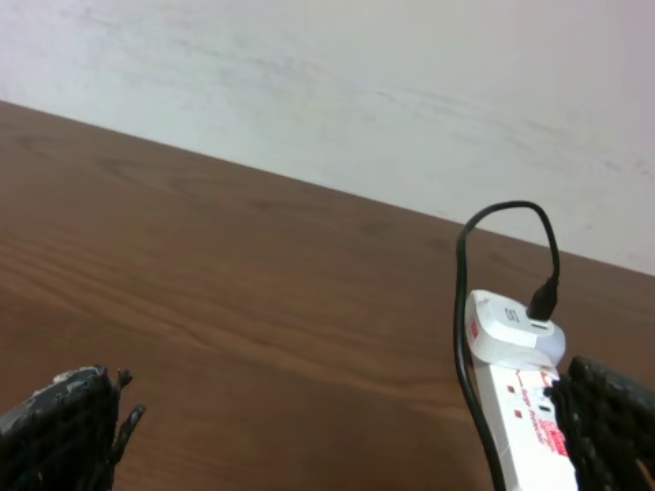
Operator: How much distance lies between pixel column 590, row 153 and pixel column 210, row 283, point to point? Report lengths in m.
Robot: 0.486 meters
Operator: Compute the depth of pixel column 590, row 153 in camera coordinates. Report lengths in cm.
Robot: 55.2 centimeters
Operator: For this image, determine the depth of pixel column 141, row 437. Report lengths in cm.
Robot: 25.6 centimeters
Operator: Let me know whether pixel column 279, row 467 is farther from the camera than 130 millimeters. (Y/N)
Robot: Y
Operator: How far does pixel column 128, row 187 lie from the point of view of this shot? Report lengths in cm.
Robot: 50.5 centimeters
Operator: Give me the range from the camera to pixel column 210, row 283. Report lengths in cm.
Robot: 38.8 centimeters
